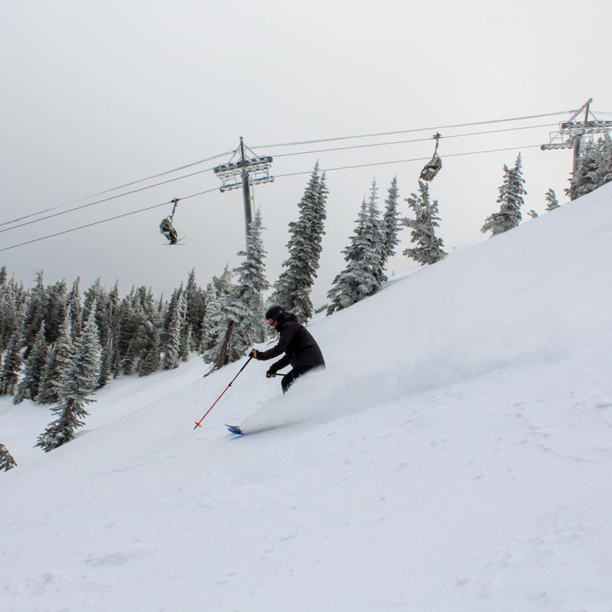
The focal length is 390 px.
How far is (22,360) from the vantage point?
64.3 meters

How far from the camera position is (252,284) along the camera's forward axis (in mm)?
28625

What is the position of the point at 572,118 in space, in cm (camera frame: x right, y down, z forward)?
(1797, -1266, 2600)

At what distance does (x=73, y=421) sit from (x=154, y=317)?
52197mm

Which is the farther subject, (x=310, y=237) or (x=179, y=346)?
(x=179, y=346)

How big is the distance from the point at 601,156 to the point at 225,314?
34.2m

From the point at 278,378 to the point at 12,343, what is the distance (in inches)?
2717

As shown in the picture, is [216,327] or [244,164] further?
[216,327]

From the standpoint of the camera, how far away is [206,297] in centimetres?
7731

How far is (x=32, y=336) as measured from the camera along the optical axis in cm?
7275

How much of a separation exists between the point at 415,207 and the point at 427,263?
4.98 m

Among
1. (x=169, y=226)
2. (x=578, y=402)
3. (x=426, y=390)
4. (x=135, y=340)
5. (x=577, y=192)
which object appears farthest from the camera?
(x=135, y=340)

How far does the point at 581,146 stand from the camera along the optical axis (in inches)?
1064

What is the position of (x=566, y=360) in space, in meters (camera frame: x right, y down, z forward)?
(3.81, 0.80, 5.64)

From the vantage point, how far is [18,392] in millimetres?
56438

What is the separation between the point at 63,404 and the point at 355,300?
24270 mm

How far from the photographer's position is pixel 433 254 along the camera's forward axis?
33406mm

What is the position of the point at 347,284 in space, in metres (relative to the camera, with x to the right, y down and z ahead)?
(3.40, -1.78, 31.47)

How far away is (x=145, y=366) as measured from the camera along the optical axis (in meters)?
64.8

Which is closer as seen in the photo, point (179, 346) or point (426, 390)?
point (426, 390)

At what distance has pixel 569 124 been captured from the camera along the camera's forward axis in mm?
26172

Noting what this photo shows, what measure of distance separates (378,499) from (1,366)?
257 feet

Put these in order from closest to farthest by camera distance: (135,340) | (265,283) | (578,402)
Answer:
(578,402) → (265,283) → (135,340)
